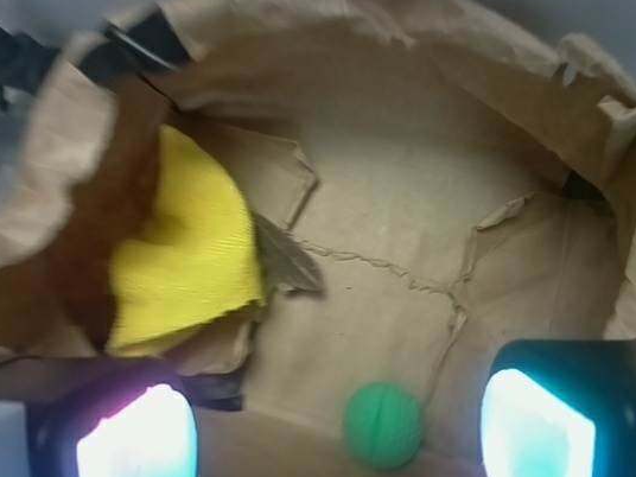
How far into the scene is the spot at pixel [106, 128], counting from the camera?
The spot at pixel [106, 128] appears at a camera distance of 14.5 centimetres.

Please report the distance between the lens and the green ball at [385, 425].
The depth of the green ball at [385, 425] is 17.9 centimetres.

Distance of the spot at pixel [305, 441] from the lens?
The camera's distance to the spot at pixel [305, 441] comes out to 20.4 centimetres.

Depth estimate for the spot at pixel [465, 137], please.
The z-distance from the camera to the spot at pixel [465, 137] is 22.0 centimetres.

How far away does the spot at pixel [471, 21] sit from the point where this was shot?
Measured from the camera, the spot at pixel [471, 21] is 14.9 centimetres away.

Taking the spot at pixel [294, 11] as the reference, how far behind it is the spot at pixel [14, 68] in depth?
With the spot at pixel [294, 11] set to zero depth, the spot at pixel [14, 68] sits at 8.7 centimetres.

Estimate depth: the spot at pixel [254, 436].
The depth of the spot at pixel [254, 436] is 20.2 centimetres.

